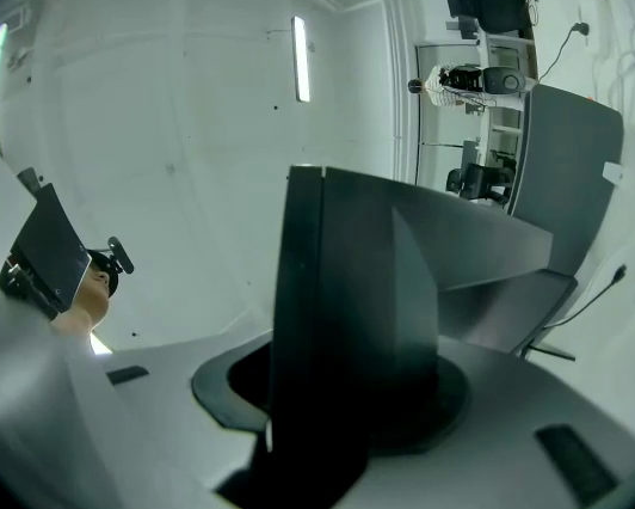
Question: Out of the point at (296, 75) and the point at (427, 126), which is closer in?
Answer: point at (296, 75)

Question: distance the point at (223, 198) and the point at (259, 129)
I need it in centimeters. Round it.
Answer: 106

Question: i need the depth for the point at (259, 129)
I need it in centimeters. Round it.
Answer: 206

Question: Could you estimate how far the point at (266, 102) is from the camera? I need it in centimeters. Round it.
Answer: 194

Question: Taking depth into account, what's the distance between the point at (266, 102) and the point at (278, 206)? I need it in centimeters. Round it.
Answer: 156

